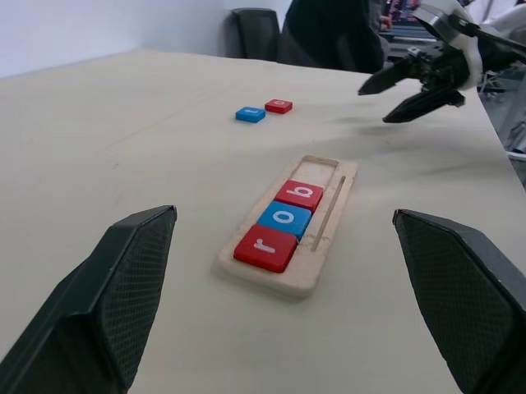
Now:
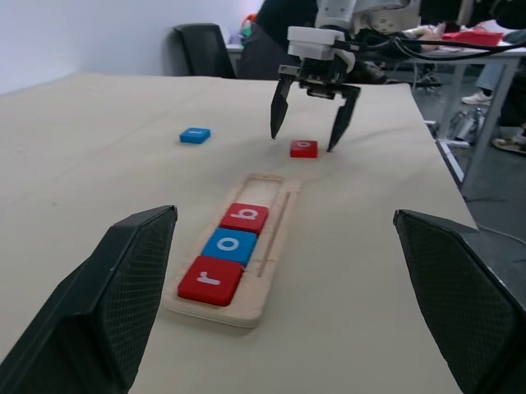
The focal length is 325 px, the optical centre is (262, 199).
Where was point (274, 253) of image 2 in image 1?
[329, 231]
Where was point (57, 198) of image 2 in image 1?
[120, 159]
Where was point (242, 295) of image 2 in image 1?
[296, 266]
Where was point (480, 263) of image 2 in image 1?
on the gripper
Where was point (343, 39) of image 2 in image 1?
moved
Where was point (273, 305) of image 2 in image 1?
[326, 280]
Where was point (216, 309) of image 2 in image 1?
[271, 274]
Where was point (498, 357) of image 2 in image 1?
on the gripper
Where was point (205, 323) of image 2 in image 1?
[258, 287]
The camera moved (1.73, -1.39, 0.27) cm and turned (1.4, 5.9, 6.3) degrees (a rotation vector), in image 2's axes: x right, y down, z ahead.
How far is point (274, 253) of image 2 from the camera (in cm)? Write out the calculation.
Same point in image 1: (329, 231)
Lens distortion: small
With the camera's turn undone = (329, 231) rotated by (-1.4, -5.9, -6.3) degrees = (298, 233)
Parallax in x = 298 - 274 = 24 px
Pixels from centre = 298 - 262 = 36 px
Depth = (focal length * move right - pixels from centre * move ahead) / parallax = (325 * 1.73 - 36 * 0.27) / 24 = (562.25 - 9.72) / 24 = 552.53 / 24 = 23.0 cm
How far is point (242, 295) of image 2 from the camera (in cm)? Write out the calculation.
Same point in image 1: (296, 266)
Lens distortion: small
With the camera's turn undone = (296, 266) rotated by (-1.4, -5.9, -6.3) degrees = (270, 272)
Parallax in x = 270 - 242 = 28 px
Pixels from centre = 270 - 262 = 8 px
Depth = (focal length * move right - pixels from centre * move ahead) / parallax = (325 * 1.73 - 8 * 0.27) / 28 = (562.25 - 2.16) / 28 = 560.09 / 28 = 20.0 cm
